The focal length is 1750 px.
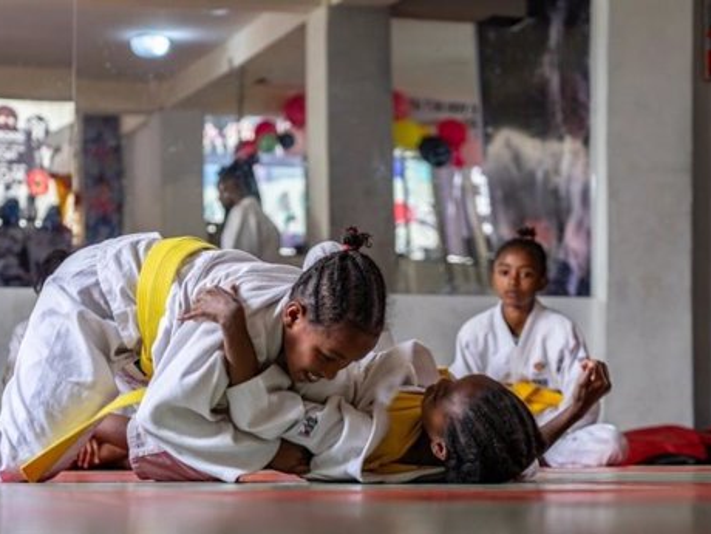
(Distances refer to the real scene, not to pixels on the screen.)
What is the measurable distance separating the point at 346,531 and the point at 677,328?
664 centimetres

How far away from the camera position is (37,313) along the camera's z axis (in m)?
4.32

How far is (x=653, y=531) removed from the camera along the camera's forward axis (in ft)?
7.87

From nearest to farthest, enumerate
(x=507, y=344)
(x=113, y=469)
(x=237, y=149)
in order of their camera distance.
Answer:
(x=113, y=469) < (x=507, y=344) < (x=237, y=149)

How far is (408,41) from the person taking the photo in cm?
870

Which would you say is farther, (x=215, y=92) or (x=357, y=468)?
(x=215, y=92)

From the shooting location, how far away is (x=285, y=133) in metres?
8.56

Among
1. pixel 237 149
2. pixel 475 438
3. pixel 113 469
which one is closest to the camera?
pixel 475 438

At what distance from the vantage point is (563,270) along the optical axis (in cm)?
885

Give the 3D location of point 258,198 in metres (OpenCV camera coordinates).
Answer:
(-0.47, -0.33, 8.46)

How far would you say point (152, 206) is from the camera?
8204 mm

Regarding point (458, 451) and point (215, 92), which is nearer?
point (458, 451)

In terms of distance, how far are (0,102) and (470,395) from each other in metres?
4.43

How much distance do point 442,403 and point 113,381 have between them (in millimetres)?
793

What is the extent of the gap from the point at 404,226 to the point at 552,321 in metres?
1.62

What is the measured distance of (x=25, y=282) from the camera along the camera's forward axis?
7.86 metres

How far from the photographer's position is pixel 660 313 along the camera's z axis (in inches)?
346

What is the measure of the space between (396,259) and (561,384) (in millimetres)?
1731

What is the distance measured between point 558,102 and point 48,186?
2656 mm

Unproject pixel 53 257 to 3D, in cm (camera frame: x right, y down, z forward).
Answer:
(-128, -4, 739)

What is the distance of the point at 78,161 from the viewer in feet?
26.3

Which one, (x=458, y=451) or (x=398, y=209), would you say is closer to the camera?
(x=458, y=451)

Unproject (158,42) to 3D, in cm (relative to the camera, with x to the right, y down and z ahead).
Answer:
(-92, -105, 817)
